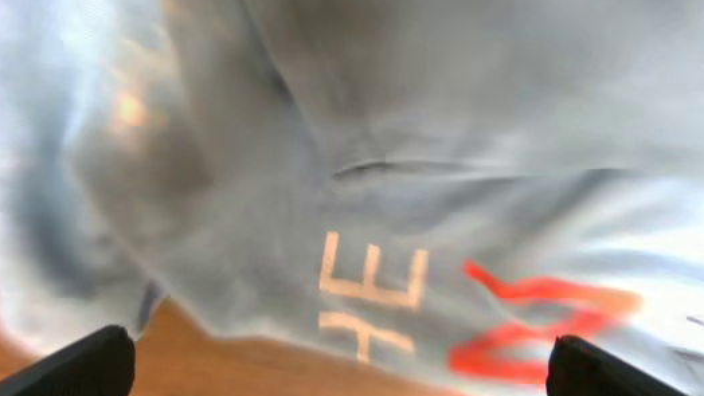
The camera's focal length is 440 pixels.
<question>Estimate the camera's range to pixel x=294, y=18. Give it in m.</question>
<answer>0.112 m</answer>
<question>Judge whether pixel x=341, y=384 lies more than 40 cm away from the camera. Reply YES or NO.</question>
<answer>NO</answer>
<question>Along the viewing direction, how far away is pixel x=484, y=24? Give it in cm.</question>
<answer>10.6 cm</answer>
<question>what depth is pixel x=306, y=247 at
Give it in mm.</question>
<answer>141 mm</answer>
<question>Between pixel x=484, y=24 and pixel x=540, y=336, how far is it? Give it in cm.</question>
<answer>9.8 cm</answer>
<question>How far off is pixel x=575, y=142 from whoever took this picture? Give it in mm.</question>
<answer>114 mm</answer>
